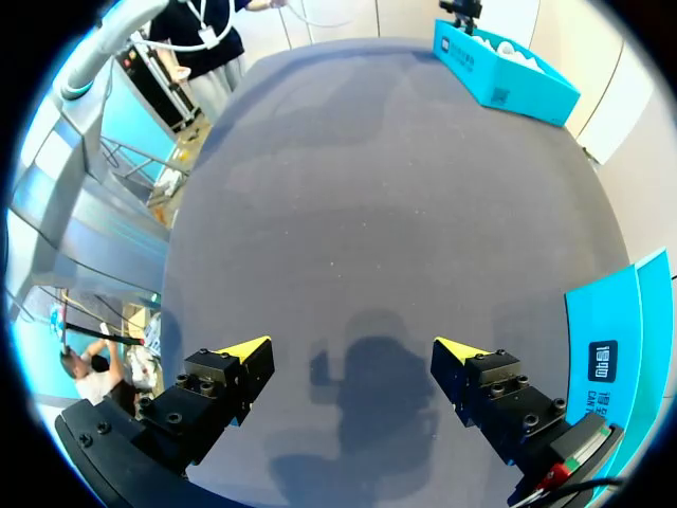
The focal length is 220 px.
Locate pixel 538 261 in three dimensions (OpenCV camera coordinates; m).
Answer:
(0.262, 0.002, 0.234)

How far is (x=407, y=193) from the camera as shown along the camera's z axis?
28.4 centimetres

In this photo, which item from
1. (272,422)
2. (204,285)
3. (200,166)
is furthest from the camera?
(200,166)

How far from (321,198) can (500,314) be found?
27.9cm

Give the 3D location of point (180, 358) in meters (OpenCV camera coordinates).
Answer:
(-0.268, 0.151, 0.242)

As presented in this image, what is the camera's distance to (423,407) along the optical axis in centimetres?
20.1

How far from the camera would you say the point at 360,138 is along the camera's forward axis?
1.070ft

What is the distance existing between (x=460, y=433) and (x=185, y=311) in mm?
414

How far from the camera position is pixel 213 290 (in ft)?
0.89

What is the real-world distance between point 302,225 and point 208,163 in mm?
290

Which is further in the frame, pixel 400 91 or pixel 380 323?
pixel 400 91

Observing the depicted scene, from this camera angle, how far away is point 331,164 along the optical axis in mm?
313

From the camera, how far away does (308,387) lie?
22.1cm

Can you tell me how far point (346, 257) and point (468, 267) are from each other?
0.15 m

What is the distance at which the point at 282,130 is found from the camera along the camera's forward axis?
1.169 ft

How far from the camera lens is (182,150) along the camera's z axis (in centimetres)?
163.7

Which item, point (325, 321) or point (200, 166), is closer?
point (325, 321)

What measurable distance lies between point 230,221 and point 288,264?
13.0 centimetres

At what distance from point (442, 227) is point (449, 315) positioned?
0.362 ft

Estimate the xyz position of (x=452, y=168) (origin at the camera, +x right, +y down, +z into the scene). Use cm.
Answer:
(14.8, -13.8, 29.1)

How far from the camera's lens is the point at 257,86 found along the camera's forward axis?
1.492ft

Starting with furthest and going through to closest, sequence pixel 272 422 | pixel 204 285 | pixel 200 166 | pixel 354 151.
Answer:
1. pixel 200 166
2. pixel 354 151
3. pixel 204 285
4. pixel 272 422

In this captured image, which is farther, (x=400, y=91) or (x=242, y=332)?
(x=400, y=91)
